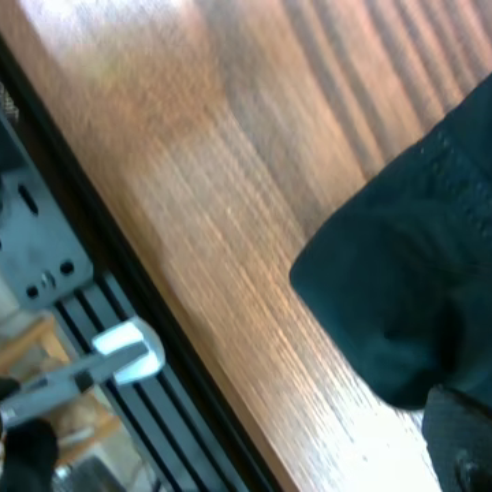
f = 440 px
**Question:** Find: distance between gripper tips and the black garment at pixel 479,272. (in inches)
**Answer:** 4

